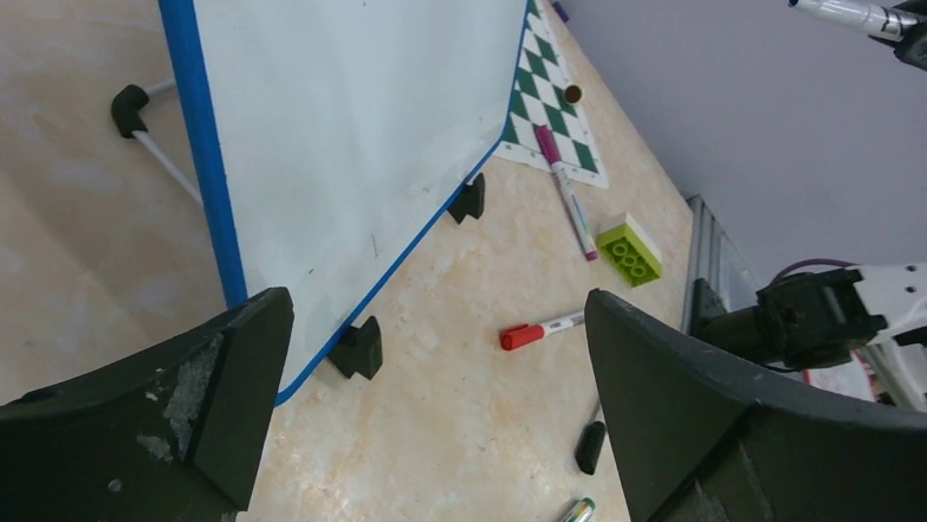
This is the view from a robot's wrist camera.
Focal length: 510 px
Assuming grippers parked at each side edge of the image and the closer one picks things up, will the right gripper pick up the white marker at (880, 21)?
yes
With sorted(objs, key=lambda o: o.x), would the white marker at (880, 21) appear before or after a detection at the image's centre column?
after
